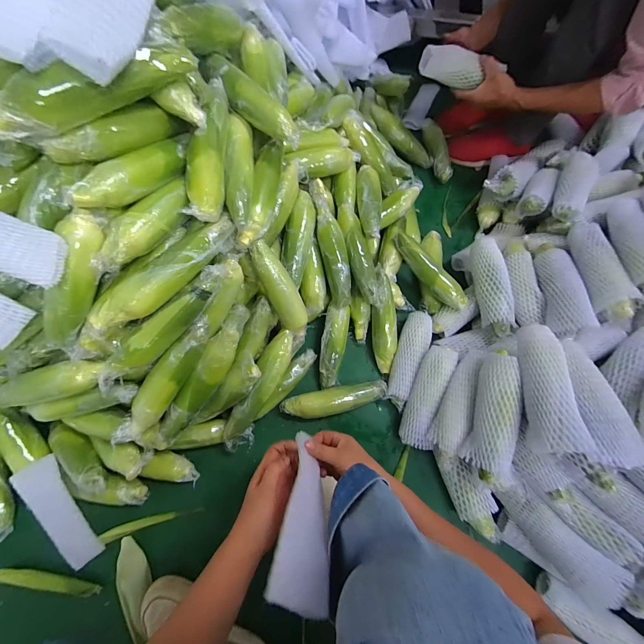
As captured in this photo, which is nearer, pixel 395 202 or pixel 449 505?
pixel 449 505

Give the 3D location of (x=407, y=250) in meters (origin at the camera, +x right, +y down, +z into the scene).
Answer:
(0.205, -0.172, 0.719)

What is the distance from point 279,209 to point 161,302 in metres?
0.293

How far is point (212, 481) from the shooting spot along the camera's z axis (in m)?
0.643

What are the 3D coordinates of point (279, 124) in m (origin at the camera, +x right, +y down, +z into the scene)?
(-0.069, -0.324, 0.494)

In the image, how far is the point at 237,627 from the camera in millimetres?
558

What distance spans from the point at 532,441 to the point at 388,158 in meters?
0.747

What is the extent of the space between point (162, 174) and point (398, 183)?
66.1cm

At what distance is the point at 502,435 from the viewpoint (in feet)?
1.708

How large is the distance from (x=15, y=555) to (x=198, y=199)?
771 mm

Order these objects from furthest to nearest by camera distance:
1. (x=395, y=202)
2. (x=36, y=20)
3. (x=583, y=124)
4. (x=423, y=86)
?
1. (x=423, y=86)
2. (x=583, y=124)
3. (x=395, y=202)
4. (x=36, y=20)

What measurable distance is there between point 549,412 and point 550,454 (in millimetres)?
64

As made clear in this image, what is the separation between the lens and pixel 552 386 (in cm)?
50.0

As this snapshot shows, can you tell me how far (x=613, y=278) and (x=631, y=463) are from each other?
1.158 ft

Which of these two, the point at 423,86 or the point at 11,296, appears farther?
the point at 423,86

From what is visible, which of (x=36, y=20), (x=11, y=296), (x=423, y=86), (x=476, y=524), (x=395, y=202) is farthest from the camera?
(x=423, y=86)

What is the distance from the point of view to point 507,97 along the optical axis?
0.767 metres

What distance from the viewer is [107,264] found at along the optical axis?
1.414 feet

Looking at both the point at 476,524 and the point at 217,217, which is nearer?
the point at 217,217

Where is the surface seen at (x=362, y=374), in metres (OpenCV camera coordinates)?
(0.101, 0.131, 0.745)

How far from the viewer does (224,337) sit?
53.4 centimetres

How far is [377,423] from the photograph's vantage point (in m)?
0.690

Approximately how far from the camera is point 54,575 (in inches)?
22.83
